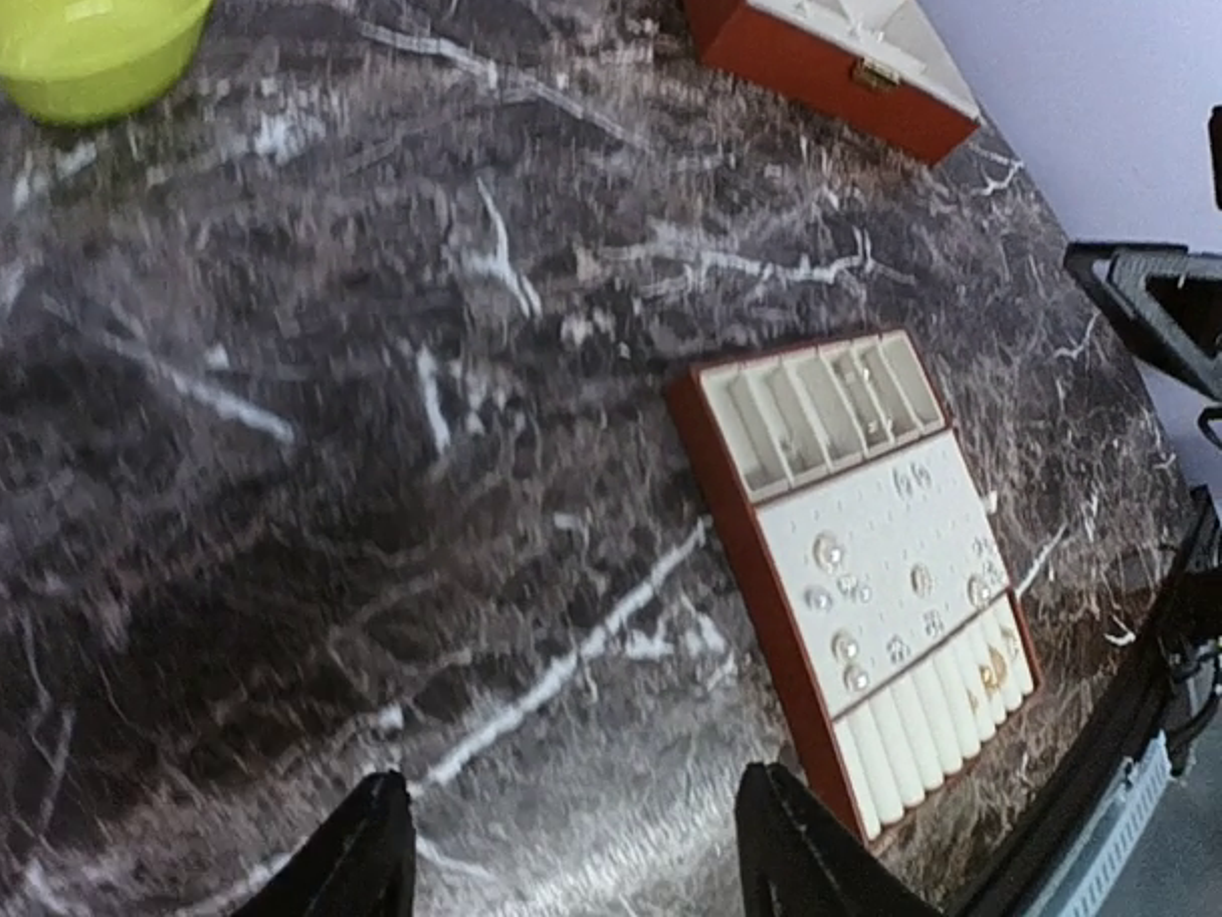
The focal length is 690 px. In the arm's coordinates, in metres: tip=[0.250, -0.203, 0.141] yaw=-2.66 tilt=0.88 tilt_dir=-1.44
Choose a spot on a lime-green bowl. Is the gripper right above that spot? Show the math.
Lime-green bowl: pixel (85, 37)
Where the gripper would land: (419, 748)
Offset right in the picture ≈ -0.197 m
Offset up in the picture ≈ 0.284 m
Picture right, in the arm's axes = (cos(yaw), sin(yaw)) = (cos(-2.66), sin(-2.66)) = (-0.886, -0.463)
Picture up, in the arm's axes = (-sin(yaw), cos(yaw)) = (0.463, -0.886)
Move = offset right × picture right + offset up × picture up = -0.197 × (-0.886, -0.463) + 0.284 × (0.463, -0.886) = (0.306, -0.160) m
Target = tip + move = (0.250, -0.203) + (0.306, -0.160) = (0.556, -0.363) m
Length of the move = √(0.306² + (-0.160)²) = 0.345 m
Lined up (within 0.02 m)? 0.345 ≥ 0.02, so no
